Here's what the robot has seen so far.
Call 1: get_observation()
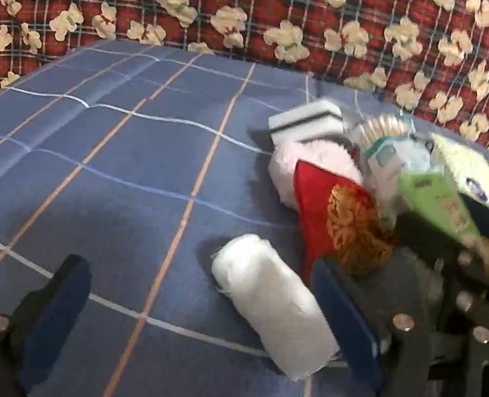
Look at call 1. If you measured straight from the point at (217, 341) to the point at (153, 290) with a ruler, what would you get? 0.044 meters
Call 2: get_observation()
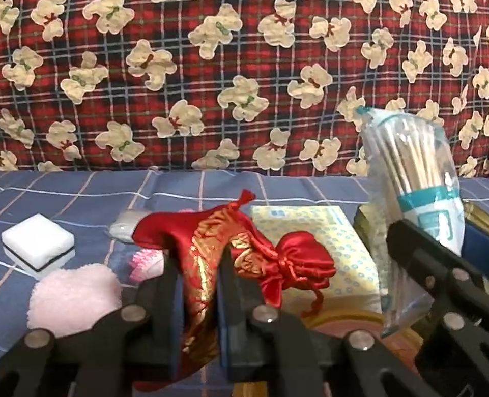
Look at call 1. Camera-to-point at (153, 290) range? 0.157 meters
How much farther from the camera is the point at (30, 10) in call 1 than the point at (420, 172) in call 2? 0.301 meters
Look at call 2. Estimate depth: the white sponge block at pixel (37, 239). 0.240 meters
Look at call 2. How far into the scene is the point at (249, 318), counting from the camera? 0.081 meters
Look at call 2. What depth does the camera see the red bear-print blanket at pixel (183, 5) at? 0.365 meters
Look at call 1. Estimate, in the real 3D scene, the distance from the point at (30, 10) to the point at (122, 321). 0.647 meters
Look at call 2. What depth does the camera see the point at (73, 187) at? 0.407 meters
